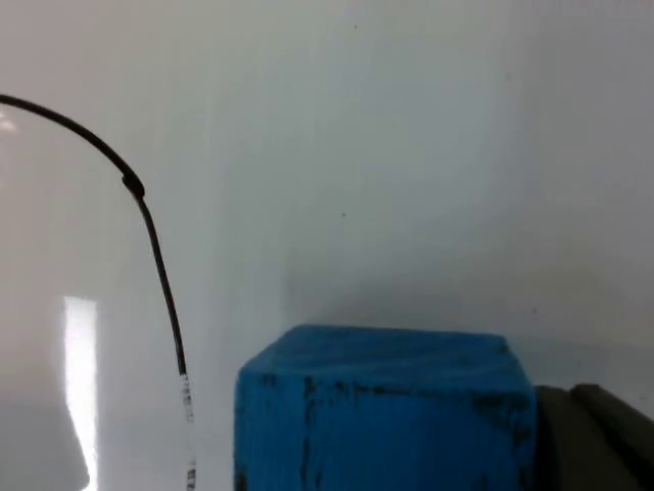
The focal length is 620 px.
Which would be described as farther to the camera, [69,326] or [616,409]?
[69,326]

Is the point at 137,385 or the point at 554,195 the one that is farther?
the point at 137,385

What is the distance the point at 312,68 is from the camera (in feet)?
0.520

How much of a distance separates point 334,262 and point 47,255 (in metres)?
0.083

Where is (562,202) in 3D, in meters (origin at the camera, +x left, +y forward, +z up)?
(-0.056, 0.148, 0.014)

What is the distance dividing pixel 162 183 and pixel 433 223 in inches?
2.88

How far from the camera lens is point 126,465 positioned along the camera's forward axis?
17.6 centimetres

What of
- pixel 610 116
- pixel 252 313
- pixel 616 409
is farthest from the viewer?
pixel 252 313

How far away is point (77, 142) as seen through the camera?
17.3 cm

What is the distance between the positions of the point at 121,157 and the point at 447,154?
8.7 cm

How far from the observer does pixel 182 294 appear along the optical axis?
0.556 ft

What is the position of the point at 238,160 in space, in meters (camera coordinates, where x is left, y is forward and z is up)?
(0.023, 0.164, 0.027)

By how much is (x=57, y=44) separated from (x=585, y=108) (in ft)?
0.454

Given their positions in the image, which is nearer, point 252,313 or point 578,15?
point 578,15

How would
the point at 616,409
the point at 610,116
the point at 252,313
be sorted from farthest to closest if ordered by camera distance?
the point at 252,313 > the point at 610,116 > the point at 616,409

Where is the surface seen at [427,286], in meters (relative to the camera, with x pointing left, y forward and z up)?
(-0.025, 0.156, -0.006)

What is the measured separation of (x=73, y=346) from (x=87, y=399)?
16 millimetres

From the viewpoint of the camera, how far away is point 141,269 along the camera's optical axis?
172mm

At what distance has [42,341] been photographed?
17.9 centimetres

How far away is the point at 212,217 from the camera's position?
0.166 meters

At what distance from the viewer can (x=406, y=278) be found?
157 mm

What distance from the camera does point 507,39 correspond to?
0.148 m

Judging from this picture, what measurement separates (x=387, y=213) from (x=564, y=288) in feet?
0.150
